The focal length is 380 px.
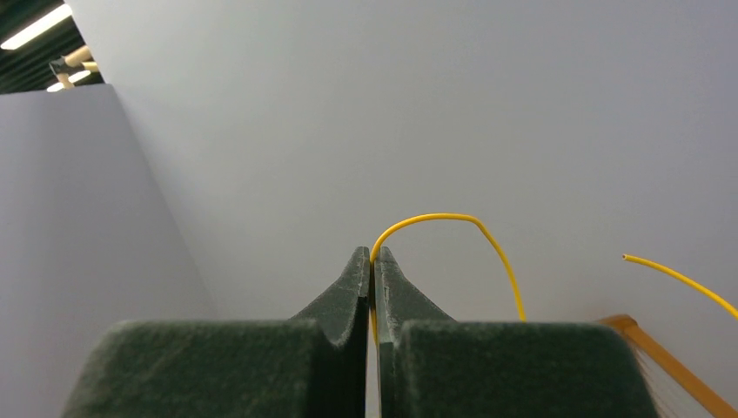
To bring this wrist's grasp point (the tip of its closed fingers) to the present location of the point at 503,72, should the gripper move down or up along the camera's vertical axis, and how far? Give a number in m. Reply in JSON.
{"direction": "up", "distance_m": 0.222}

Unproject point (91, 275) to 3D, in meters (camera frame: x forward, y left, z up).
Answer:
(0.764, 0.582, -0.123)

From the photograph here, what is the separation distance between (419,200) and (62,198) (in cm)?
69.8

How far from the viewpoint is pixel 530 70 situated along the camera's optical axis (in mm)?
534

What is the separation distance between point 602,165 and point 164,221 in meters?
0.932

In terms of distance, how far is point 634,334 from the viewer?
55.1 centimetres

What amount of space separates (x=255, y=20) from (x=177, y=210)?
1.649ft

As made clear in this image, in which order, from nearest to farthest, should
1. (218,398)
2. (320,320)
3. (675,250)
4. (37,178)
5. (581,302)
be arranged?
(218,398)
(320,320)
(675,250)
(581,302)
(37,178)

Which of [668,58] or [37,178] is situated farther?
[37,178]

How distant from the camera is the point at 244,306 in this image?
0.966 metres

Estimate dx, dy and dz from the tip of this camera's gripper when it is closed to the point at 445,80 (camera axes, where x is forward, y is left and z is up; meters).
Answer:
(0.430, -0.108, 0.222)

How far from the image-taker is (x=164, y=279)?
0.903 meters

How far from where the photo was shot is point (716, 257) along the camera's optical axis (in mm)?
536

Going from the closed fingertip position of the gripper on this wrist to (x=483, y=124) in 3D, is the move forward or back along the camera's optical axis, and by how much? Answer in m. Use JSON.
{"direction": "forward", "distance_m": 0.432}

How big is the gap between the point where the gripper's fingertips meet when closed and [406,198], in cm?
53.3

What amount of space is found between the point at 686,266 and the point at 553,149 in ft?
0.860

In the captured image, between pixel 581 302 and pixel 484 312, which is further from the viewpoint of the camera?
pixel 484 312

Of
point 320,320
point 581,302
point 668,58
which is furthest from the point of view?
point 581,302

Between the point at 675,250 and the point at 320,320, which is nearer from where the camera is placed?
the point at 320,320

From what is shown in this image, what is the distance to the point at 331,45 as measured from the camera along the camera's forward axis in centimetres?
62.3

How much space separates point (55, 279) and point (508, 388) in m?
0.924

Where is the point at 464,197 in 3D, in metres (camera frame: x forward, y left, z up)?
(0.637, -0.148, 0.030)

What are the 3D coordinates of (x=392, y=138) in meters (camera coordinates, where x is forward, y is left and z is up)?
(0.645, -0.027, 0.131)

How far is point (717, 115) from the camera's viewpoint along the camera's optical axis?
0.479 m

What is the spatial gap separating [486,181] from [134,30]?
753 mm

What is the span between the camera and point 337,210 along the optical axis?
0.742 meters

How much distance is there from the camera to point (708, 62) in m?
0.464
